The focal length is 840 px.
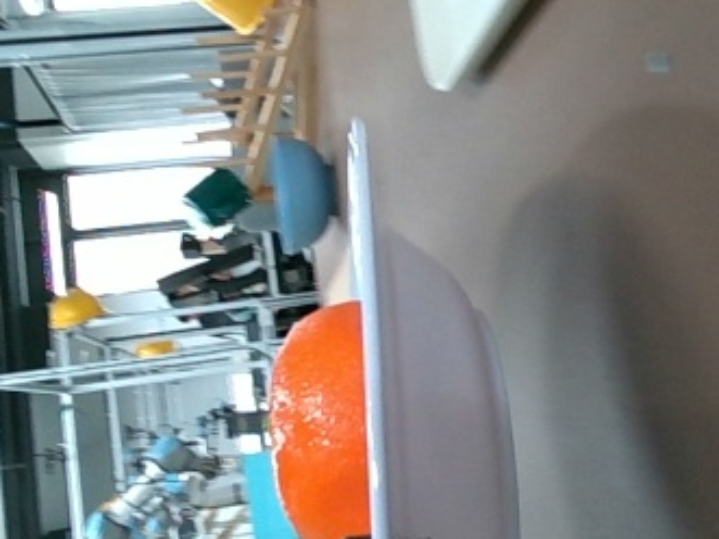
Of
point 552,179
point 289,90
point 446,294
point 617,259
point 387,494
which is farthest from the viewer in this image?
point 289,90

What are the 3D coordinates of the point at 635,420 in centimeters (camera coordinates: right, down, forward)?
(8.2, 4.5, 24.2)

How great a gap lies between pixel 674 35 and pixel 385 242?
0.286 ft

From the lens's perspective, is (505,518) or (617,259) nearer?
(505,518)

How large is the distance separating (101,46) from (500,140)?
108.4 centimetres

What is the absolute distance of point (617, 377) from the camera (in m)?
0.252

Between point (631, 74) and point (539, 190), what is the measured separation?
0.084m

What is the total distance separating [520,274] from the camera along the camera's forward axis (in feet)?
1.092

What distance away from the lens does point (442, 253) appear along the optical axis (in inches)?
18.21

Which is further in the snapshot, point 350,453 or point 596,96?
point 596,96

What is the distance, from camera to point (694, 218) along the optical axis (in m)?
0.199

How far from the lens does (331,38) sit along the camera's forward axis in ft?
2.645

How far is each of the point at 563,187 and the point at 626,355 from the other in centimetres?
6.5

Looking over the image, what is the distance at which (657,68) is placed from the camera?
0.210m

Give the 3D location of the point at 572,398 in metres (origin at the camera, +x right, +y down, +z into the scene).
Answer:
(0.075, 0.045, 0.290)

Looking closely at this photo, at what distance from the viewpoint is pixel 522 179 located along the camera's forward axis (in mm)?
319

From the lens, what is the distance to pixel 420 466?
0.559 ft

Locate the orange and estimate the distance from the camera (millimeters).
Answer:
[322, 427], 224 millimeters
